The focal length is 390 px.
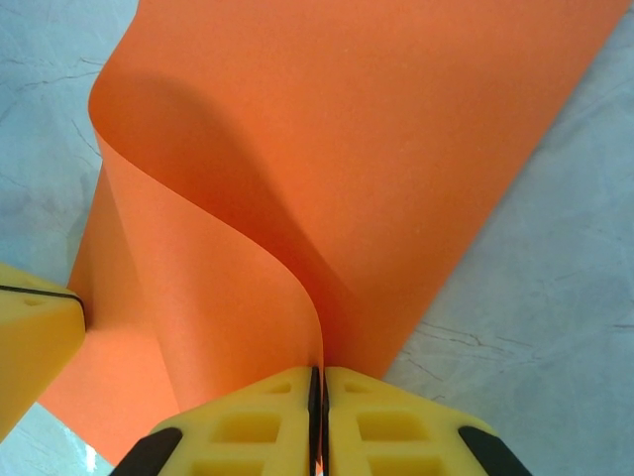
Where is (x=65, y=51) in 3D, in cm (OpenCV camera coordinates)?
(-6.9, -5.2, 10.7)

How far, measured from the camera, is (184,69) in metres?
0.09

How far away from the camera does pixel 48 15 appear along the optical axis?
4.23 inches

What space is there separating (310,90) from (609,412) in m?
0.08

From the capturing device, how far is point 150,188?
103 millimetres

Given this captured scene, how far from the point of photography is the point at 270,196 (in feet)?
0.29

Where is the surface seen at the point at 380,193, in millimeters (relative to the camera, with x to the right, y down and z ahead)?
(14, -9, 79)

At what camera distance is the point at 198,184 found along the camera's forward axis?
0.315 feet

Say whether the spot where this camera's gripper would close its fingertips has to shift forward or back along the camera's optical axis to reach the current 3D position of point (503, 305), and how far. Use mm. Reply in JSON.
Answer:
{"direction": "back", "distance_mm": 18}

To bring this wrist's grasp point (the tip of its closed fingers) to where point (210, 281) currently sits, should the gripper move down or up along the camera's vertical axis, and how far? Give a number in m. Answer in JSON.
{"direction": "up", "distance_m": 0.024}

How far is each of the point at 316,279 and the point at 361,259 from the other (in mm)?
12

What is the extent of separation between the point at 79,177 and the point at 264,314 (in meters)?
0.07

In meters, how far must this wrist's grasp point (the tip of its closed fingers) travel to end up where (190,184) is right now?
0.06

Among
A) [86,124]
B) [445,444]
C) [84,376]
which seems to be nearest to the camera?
[445,444]

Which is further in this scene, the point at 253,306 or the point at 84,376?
the point at 84,376

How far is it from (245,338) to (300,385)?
0.086ft

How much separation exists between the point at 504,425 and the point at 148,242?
9.7 centimetres

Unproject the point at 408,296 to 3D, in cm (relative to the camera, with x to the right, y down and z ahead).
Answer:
(2.0, 1.2, 8.2)

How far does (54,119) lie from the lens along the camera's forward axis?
0.377 feet

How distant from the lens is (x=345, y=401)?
0.235 ft

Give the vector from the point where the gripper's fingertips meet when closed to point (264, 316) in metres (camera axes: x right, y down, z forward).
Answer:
(-0.013, -0.016, 0.003)

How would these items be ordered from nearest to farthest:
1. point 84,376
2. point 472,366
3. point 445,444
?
point 445,444
point 472,366
point 84,376

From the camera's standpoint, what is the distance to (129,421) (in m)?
0.13

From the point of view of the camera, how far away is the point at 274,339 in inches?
3.79

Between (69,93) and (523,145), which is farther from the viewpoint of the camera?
(69,93)

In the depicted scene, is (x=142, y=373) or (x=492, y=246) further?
(x=142, y=373)

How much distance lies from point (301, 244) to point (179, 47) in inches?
2.14
